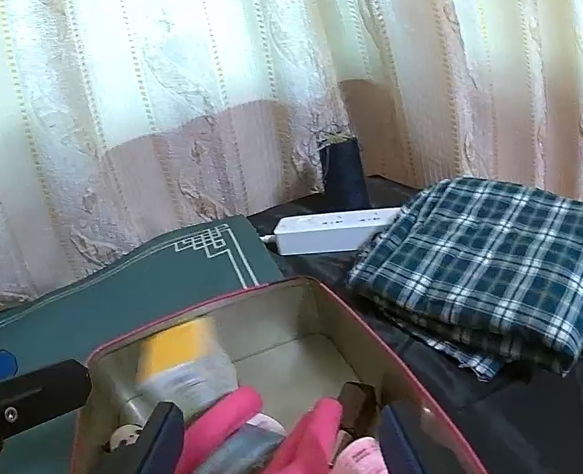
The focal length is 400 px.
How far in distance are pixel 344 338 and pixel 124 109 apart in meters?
0.405

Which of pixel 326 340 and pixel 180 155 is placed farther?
pixel 180 155

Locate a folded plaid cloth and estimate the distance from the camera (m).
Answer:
[489, 267], 0.256 m

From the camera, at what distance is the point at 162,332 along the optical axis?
0.260 metres

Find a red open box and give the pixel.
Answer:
(424, 384)

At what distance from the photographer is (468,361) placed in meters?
0.241

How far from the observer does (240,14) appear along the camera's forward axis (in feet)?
1.558

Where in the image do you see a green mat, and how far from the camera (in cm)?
[62, 319], 42.4 cm

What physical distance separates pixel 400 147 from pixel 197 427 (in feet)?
1.644

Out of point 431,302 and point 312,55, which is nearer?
point 431,302

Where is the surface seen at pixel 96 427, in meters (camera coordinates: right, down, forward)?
(-0.126, 0.117, 0.210)

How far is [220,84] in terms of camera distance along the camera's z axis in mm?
510

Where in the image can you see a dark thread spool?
(343, 170)

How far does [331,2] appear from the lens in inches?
19.96

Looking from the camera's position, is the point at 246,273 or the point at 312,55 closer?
the point at 246,273

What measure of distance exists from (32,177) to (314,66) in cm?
39.5

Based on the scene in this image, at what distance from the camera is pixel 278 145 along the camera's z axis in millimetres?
572

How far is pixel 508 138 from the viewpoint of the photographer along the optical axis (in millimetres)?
615

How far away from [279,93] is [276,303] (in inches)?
13.73

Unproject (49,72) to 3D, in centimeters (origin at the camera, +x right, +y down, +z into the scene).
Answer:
(-27.2, -20.4, 37.1)

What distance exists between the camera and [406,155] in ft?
1.836

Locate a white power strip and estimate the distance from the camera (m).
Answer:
(334, 228), 0.435 m
